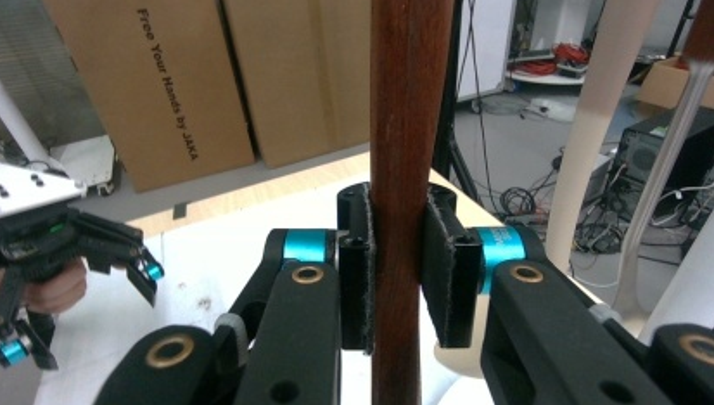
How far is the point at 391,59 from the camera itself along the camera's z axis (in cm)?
7.6

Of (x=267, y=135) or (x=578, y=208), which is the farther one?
(x=267, y=135)

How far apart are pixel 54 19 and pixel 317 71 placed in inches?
41.78

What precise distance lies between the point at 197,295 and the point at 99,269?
0.458ft

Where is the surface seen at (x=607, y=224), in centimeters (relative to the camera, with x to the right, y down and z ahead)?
(96.2, 8.3, 144.0)

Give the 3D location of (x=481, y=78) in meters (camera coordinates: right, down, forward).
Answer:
(0.796, -0.792, 2.398)

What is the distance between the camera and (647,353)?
5.7cm

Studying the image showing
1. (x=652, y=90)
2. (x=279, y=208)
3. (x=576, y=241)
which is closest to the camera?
(x=279, y=208)

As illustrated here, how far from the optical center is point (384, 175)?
0.287 feet

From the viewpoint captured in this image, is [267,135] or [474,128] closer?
[267,135]

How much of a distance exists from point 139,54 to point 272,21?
23.05 inches

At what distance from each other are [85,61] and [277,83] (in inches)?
30.96

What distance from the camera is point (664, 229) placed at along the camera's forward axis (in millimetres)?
1424

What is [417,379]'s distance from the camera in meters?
0.117

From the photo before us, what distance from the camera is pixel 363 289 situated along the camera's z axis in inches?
3.03

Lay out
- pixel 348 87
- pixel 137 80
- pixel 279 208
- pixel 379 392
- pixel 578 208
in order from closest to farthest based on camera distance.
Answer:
pixel 379 392 < pixel 578 208 < pixel 279 208 < pixel 137 80 < pixel 348 87

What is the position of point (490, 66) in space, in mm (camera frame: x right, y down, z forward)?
(846, -864, 2382)

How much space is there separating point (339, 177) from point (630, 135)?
1.247 meters

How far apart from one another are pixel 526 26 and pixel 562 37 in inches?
10.61

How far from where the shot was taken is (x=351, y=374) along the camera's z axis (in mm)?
368

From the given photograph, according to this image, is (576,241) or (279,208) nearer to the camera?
(279,208)

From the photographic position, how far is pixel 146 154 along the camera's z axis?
5.920 ft

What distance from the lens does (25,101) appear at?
2.176 m
